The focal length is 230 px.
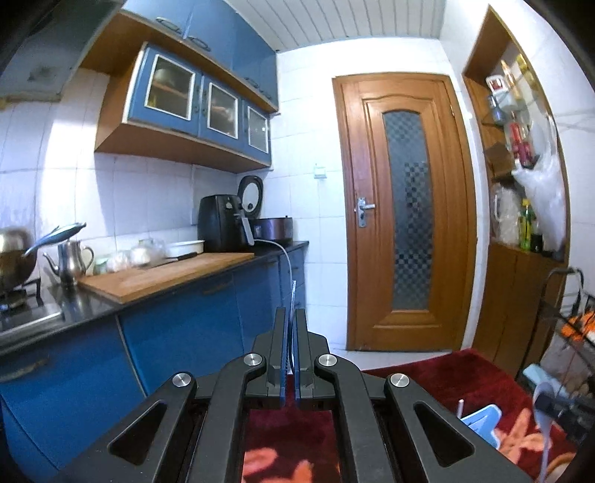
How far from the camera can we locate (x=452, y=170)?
1091 millimetres

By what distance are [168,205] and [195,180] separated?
0.837 feet

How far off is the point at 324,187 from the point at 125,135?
1.16 meters

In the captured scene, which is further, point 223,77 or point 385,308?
point 385,308

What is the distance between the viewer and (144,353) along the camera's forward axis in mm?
437

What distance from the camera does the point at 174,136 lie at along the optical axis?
2.465 feet

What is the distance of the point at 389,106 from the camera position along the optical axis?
1.15m

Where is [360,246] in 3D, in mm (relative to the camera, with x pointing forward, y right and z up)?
(1370, 415, 47)

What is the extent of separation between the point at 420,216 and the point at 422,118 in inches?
25.33

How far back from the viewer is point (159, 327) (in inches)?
19.38

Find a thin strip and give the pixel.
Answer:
[293,297]

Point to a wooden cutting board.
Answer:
(167, 275)

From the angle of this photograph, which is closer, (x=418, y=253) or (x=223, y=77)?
(x=223, y=77)

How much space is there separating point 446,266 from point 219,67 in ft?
5.55

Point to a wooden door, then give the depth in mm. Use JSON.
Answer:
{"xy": [405, 211], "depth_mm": 1248}

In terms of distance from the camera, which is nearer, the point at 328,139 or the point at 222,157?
the point at 222,157

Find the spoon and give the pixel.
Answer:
(542, 420)

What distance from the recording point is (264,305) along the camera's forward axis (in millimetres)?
1020

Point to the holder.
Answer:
(481,424)

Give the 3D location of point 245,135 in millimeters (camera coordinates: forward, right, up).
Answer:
(1178, -272, 684)

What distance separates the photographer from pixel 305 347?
0.09 metres

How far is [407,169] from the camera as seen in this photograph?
119.9 cm
